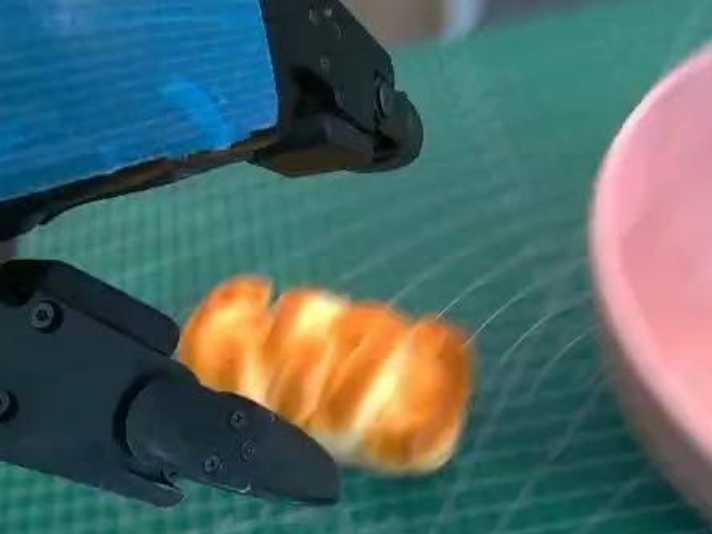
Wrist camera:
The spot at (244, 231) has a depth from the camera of 333 mm.
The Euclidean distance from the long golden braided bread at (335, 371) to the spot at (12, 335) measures 158 mm.
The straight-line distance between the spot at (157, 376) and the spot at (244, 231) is 246 mm.
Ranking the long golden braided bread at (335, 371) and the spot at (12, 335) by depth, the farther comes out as the long golden braided bread at (335, 371).
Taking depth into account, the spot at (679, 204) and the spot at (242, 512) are 204 mm apart.
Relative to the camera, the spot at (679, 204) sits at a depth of 245 mm.
